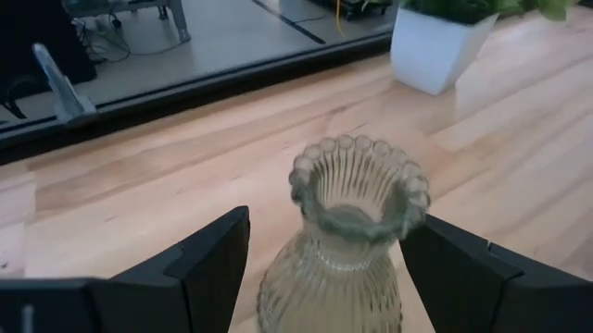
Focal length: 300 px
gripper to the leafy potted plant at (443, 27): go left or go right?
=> From the hand's current position, the leafy potted plant at (443, 27) is to the right.
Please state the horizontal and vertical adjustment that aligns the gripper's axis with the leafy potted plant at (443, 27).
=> To line the gripper up with the leafy potted plant at (443, 27) in its own frame, it should move 4.2 in to the right and 3.2 in up.
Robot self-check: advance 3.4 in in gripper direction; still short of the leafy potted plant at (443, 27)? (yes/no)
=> Yes
